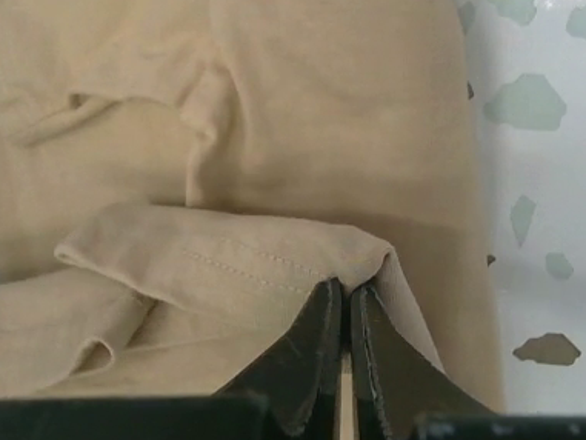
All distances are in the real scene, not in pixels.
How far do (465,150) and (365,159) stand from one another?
0.030 meters

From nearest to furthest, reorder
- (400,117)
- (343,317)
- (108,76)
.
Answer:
1. (343,317)
2. (400,117)
3. (108,76)

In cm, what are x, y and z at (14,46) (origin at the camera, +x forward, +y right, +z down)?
(22.9, -10.0, -6.3)

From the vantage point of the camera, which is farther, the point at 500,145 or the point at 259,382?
the point at 500,145

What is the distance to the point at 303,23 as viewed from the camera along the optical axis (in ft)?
0.588

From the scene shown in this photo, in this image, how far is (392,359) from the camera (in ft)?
0.304

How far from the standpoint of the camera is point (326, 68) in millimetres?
181

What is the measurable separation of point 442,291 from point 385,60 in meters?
0.073

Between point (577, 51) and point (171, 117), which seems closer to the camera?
point (577, 51)

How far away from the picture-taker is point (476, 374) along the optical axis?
189 mm

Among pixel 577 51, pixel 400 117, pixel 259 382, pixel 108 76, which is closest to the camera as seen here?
pixel 259 382

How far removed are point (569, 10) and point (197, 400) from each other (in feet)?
0.519

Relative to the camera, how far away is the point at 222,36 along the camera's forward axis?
0.191 m

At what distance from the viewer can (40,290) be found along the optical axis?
0.693 feet

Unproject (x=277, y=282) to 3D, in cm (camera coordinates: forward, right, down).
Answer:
(16.5, -0.4, 1.7)

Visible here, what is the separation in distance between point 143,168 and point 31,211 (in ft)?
0.197

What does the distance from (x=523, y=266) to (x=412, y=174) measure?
0.143 feet

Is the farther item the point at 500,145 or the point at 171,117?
the point at 171,117

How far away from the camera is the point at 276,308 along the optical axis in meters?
0.167

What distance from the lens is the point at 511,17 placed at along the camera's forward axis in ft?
0.529

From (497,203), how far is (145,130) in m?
0.123

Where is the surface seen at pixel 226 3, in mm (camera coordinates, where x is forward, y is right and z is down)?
(188, -20, -66)

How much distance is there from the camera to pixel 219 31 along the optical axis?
0.627ft
